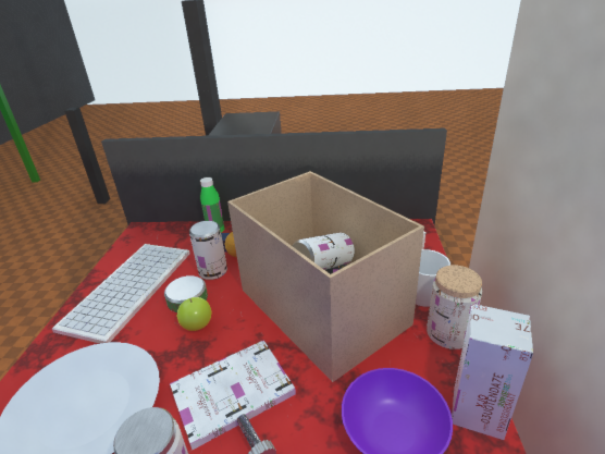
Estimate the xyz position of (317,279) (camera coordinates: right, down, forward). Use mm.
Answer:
(21, 76, 589)

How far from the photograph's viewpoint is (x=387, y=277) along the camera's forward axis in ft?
2.129

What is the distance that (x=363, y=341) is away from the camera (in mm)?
683

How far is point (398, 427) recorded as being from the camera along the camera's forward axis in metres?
0.599

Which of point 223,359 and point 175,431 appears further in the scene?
point 223,359

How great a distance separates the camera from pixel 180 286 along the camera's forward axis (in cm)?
85.0

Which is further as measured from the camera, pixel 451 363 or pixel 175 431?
pixel 451 363

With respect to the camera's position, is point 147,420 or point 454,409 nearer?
point 147,420

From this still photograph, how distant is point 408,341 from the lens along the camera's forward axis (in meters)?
0.739

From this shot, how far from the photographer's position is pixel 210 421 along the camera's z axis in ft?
2.000

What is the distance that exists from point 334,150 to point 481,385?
0.633 meters

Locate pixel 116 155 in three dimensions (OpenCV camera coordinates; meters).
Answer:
(-0.487, -0.188, 1.053)

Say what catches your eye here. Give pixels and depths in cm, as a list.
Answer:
- can (184,291): 83.7 cm
- bottle (211,203): 103.4 cm
- box (491,369): 52.2 cm
- jar (151,446): 48.5 cm

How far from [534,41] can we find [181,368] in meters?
0.897

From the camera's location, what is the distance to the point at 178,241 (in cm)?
106.4

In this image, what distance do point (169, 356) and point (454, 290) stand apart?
51.1cm

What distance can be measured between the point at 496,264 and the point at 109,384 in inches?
34.20

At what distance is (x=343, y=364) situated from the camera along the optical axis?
2.204 ft
